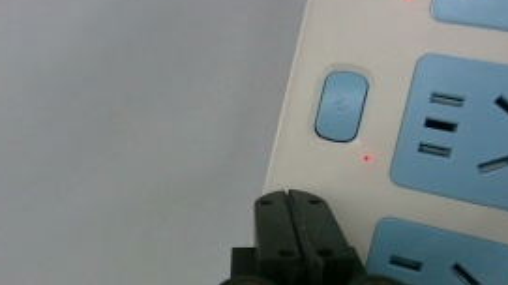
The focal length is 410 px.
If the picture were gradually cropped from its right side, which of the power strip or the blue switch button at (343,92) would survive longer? the blue switch button
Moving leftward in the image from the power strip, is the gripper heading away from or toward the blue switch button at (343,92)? toward
